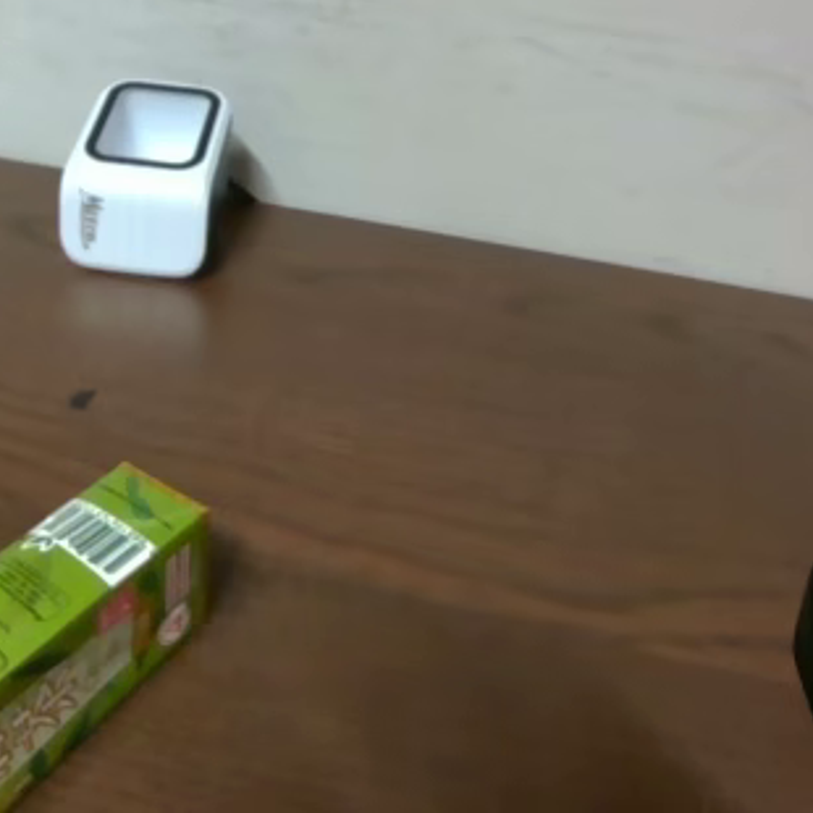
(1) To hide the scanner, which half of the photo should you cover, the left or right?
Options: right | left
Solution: left
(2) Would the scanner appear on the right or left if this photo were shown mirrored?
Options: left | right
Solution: right
